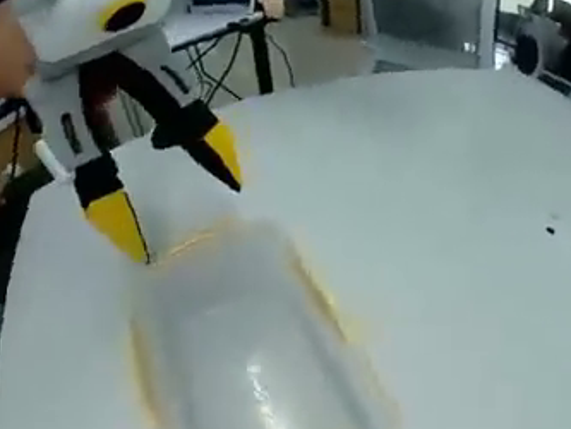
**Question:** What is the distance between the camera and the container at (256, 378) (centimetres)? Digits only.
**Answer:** 23.2

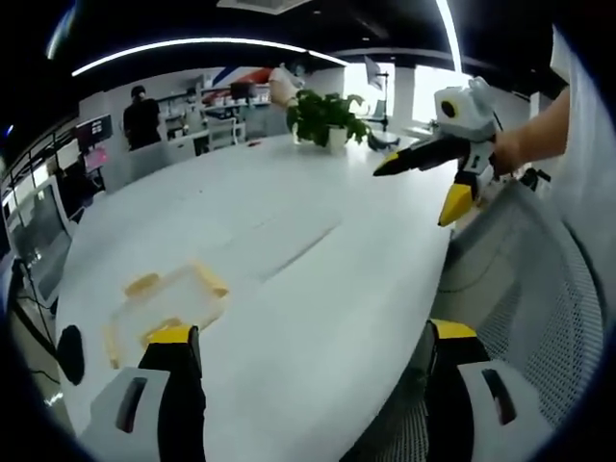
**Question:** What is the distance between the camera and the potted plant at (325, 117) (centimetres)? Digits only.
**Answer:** 72.4

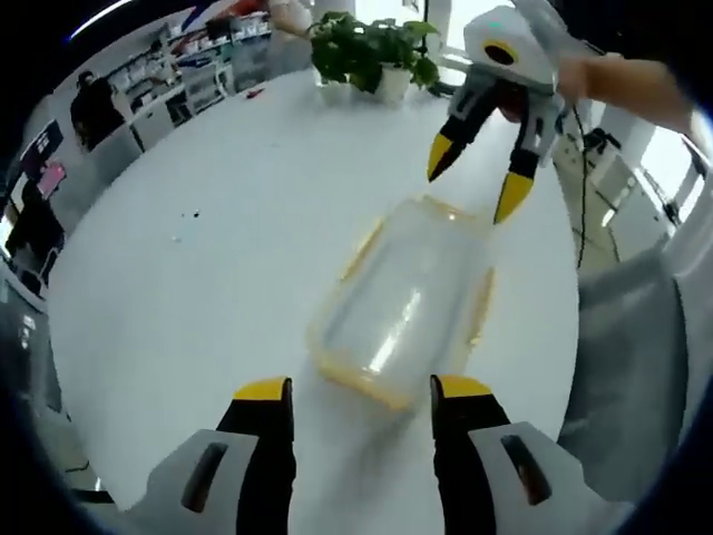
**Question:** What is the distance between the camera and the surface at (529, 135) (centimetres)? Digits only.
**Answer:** 13.4

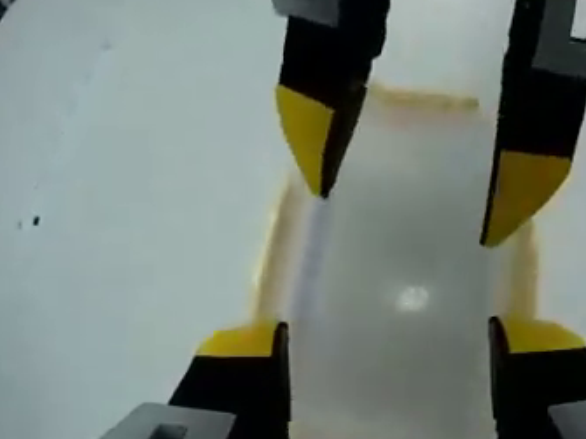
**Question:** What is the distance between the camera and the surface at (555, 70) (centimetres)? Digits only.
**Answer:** 6.6

